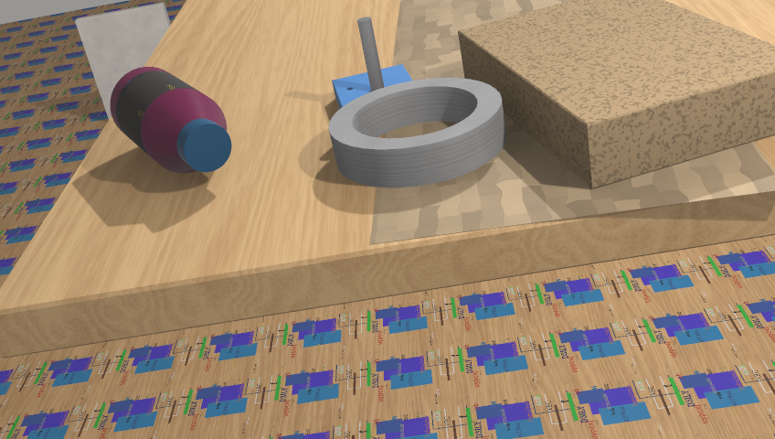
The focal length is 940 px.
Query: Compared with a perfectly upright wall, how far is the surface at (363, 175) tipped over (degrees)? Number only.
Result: 0
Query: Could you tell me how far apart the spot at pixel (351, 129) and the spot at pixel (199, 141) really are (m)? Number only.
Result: 0.09
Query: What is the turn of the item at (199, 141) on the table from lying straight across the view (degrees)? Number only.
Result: 59
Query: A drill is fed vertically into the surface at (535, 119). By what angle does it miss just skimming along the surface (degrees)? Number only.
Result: 0
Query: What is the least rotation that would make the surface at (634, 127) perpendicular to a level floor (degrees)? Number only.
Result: 0
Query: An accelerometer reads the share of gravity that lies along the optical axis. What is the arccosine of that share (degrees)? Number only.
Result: 62
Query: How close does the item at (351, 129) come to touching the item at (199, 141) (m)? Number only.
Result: 0.06
